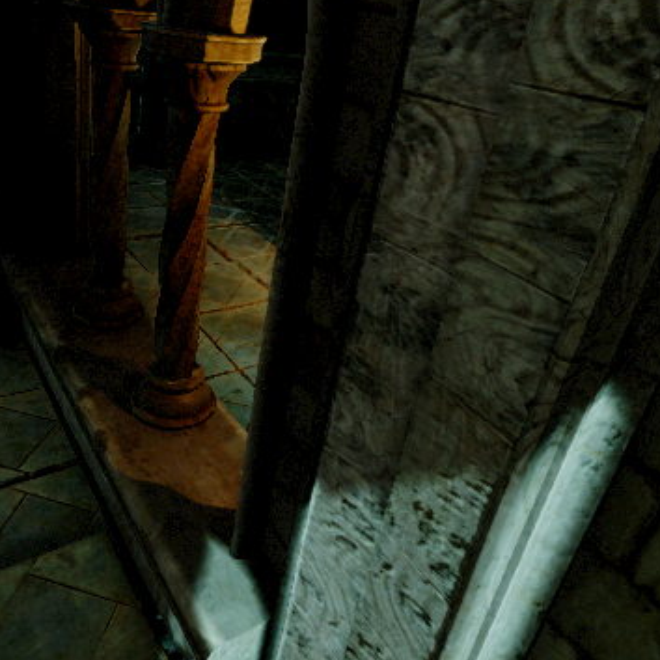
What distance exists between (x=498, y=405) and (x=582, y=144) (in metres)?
0.53

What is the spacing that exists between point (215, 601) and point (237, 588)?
10cm

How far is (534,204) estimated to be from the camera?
3.68 ft

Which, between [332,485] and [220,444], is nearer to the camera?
[332,485]

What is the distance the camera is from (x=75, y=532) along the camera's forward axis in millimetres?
3237

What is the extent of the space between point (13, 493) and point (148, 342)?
1.13 meters

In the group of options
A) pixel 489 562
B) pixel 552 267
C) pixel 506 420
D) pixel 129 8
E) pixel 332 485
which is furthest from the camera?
pixel 129 8

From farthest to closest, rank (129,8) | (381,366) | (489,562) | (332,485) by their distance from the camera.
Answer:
1. (129,8)
2. (332,485)
3. (381,366)
4. (489,562)

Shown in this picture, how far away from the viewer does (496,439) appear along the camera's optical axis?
51.4 inches

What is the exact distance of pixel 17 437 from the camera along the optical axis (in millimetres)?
3666

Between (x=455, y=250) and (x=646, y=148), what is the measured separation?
0.42 meters

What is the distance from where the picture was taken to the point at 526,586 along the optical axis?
1.44m

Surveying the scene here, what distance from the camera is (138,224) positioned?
697 centimetres

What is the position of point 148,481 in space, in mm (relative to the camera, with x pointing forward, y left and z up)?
(2627, 808, -650)

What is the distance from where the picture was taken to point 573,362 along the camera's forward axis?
1.12 m

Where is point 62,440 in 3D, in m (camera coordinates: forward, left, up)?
(3.72, 1.72, -0.69)

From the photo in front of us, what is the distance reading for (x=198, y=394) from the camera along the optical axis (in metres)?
2.98

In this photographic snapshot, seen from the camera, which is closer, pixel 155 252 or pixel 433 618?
pixel 433 618

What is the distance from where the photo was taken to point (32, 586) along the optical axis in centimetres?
277

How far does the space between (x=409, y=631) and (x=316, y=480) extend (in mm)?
439

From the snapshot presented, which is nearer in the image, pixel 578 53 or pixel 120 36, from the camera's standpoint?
pixel 578 53

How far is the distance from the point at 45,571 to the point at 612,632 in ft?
8.14

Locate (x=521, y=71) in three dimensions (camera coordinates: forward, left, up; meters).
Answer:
(1.08, -0.34, 0.47)
